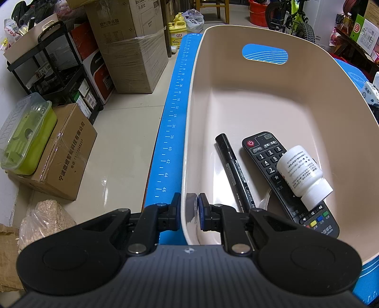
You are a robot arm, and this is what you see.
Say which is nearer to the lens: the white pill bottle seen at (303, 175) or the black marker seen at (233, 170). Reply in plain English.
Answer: That would be the white pill bottle.
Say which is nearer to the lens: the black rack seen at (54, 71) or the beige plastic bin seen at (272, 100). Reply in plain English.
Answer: That would be the beige plastic bin.
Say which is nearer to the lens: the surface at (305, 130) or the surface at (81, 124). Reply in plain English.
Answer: That would be the surface at (305, 130).
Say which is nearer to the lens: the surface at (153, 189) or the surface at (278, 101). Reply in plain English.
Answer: That would be the surface at (153, 189).
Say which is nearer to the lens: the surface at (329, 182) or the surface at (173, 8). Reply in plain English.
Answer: That would be the surface at (329, 182).
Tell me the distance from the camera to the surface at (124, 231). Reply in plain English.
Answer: The depth is 3.0 inches.
